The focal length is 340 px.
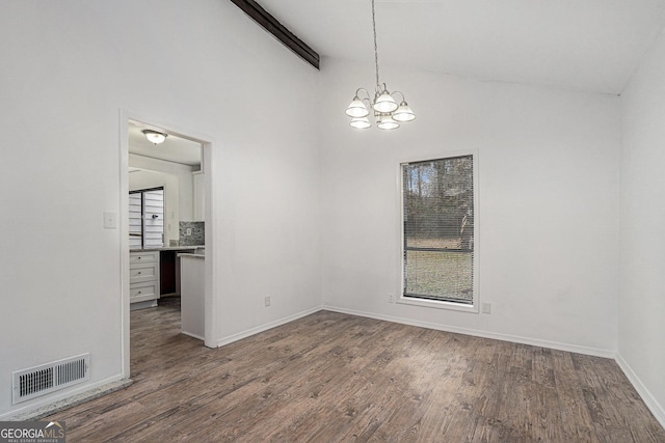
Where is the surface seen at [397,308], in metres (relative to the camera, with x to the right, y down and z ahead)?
(0.85, 1.14, 4.49)

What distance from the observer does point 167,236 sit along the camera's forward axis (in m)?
6.90

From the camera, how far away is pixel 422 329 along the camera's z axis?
416 centimetres

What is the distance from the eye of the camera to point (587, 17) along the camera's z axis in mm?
2234

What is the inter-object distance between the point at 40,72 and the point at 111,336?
1.97 m

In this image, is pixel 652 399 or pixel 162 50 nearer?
pixel 652 399

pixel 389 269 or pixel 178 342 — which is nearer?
pixel 178 342

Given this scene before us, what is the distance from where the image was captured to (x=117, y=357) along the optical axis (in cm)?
272

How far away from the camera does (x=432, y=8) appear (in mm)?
2812

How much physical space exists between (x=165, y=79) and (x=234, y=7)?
1311 millimetres

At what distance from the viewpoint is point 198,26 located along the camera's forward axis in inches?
133

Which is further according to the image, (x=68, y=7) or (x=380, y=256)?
(x=380, y=256)

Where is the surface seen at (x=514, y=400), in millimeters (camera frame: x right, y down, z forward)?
(1314, 1295, 2467)

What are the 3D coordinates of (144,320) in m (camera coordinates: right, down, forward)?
(-2.55, 1.34, 4.66)

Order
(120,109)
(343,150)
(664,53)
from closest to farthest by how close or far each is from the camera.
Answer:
(664,53)
(120,109)
(343,150)

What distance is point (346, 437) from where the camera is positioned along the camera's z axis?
2043 mm

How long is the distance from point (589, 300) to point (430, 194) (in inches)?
76.5

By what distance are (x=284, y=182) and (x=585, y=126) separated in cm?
332

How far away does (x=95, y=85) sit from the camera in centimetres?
260

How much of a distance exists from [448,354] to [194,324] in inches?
109

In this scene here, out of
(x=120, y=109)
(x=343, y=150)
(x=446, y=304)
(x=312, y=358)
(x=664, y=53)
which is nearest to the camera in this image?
(x=664, y=53)

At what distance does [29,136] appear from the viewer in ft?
7.43

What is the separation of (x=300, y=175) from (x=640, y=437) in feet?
13.3
